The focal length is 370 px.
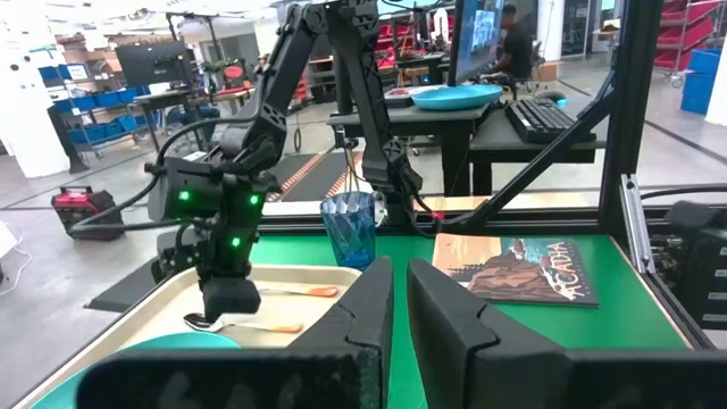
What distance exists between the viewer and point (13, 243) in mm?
3147

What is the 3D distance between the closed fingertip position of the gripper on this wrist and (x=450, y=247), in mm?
519

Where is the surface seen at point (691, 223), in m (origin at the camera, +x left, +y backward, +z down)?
(-0.509, -0.570, 0.024)

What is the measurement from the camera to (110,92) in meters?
4.94

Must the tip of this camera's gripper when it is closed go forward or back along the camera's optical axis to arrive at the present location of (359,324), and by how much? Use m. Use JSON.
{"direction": "back", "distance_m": 0.045}

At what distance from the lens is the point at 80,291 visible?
8.004 feet

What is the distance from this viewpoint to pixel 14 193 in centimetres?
449.3

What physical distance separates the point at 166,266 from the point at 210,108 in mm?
5172

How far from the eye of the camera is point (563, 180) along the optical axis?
262.0 cm

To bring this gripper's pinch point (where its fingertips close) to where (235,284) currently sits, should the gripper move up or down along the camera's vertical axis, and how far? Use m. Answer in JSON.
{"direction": "down", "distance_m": 0.075}

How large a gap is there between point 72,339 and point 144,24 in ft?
14.48

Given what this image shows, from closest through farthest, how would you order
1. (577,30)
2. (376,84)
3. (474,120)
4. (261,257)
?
(376,84), (261,257), (474,120), (577,30)

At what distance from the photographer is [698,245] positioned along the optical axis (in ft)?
1.87

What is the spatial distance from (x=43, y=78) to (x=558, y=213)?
6.36m

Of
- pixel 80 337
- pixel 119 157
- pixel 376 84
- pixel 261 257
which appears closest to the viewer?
pixel 376 84

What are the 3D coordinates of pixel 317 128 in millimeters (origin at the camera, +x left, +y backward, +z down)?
(730, -5463, -1174)

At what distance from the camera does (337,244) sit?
1.953ft

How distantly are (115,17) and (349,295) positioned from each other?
244.83 inches

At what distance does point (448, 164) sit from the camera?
3.400 feet

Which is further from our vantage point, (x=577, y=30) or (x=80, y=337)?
(x=577, y=30)

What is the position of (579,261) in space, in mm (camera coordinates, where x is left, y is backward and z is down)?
(-310, -531, 78)

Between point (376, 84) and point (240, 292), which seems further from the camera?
point (376, 84)

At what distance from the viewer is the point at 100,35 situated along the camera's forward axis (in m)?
4.80

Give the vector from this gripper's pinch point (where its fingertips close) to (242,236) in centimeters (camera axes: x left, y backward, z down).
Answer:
(16.6, -35.3, 1.7)

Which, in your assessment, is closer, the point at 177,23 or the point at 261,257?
the point at 261,257

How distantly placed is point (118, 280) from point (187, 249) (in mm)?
2562

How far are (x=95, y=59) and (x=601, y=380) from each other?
6.40 meters
